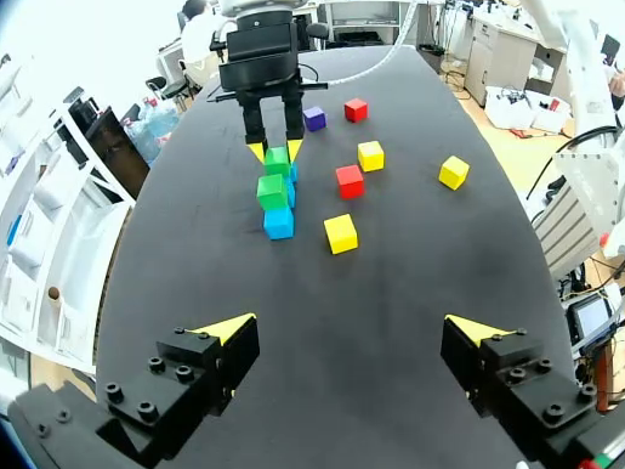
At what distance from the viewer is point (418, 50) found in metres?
1.82

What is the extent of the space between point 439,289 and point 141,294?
0.41 meters

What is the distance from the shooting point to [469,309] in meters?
0.23

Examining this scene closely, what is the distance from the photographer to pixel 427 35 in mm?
1979

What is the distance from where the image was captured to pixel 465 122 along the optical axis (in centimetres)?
39.1

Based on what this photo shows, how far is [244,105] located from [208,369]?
0.28m

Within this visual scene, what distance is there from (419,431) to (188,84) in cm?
261.2

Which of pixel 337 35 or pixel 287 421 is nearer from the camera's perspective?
pixel 287 421

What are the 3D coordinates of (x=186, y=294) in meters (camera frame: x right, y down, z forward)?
(-0.173, 0.081, 0.311)

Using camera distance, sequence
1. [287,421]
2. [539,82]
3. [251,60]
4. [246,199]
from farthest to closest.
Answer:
[539,82]
[246,199]
[287,421]
[251,60]

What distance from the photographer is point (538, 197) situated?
73.9 cm

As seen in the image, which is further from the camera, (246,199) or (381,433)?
(246,199)

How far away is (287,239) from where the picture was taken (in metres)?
0.33

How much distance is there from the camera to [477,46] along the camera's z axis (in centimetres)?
130.5

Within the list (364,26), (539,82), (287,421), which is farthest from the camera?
(364,26)

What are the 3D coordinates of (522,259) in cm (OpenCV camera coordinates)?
(26.3, 3.5, 24.3)

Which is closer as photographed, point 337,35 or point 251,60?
point 251,60

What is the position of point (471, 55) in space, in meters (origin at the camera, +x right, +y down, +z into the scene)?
(1.273, -1.517, 1.433)

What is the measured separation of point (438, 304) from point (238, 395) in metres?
0.24

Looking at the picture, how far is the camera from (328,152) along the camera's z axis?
398 millimetres

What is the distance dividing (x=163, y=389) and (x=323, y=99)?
554 mm

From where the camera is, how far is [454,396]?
191mm

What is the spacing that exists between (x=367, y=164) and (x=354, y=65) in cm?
42.9
